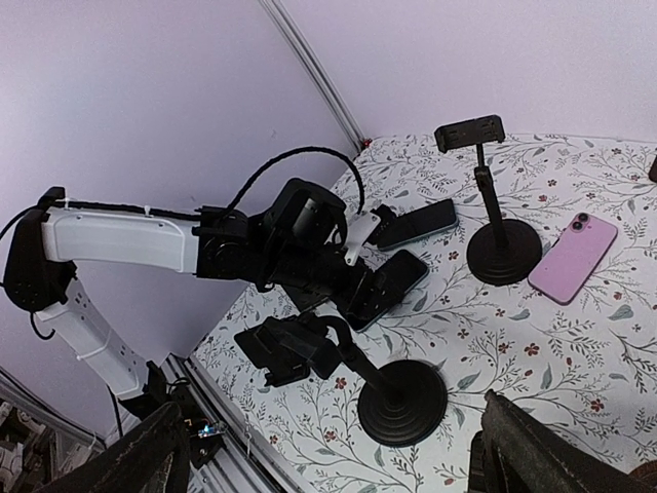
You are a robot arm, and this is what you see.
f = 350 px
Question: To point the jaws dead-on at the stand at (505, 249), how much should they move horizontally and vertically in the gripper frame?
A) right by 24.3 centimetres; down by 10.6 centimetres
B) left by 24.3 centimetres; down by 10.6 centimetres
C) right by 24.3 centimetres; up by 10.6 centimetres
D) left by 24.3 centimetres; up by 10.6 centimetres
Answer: A)

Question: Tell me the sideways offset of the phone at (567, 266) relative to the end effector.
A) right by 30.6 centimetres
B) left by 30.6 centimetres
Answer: A)

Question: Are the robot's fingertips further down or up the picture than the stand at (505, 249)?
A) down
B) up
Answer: A)

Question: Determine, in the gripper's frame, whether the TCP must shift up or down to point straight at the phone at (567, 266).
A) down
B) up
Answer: A)

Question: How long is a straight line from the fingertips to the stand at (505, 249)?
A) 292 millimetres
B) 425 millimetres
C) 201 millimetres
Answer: B)

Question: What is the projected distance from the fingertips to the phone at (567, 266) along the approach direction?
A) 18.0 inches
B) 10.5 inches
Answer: B)

